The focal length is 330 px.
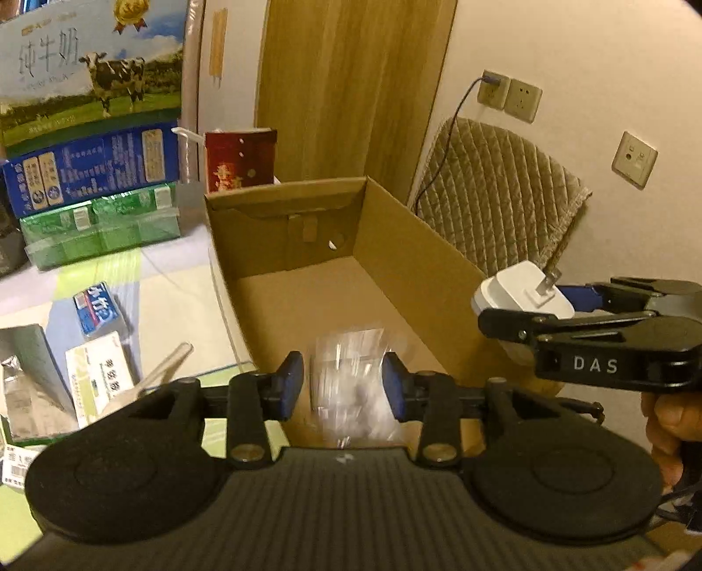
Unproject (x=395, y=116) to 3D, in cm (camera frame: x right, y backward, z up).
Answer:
(13.1, -77.2, 42.8)

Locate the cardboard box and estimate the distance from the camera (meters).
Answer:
(307,303), 0.407 meters

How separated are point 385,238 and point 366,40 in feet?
1.697

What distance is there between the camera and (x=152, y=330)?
332 mm

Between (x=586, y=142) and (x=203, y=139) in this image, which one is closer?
(x=203, y=139)

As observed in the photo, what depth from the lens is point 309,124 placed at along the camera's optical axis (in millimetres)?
670

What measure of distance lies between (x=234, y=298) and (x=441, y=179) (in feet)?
2.035

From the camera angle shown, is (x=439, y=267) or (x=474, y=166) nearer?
(x=439, y=267)

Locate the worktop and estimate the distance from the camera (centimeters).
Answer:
(176, 299), 37.4 centimeters

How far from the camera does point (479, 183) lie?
699 millimetres

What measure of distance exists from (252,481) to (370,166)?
0.866 metres

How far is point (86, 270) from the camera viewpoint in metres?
0.375

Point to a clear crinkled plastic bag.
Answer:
(351, 387)

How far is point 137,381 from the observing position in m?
0.279

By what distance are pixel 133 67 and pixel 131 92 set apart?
0.033 m

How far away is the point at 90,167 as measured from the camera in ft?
1.057

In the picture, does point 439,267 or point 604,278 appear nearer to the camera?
point 439,267

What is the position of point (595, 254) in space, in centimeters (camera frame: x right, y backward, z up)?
(53.7, -55.1, 5.7)

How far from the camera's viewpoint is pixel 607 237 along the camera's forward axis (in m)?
0.516

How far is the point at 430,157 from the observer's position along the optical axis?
79.2 cm
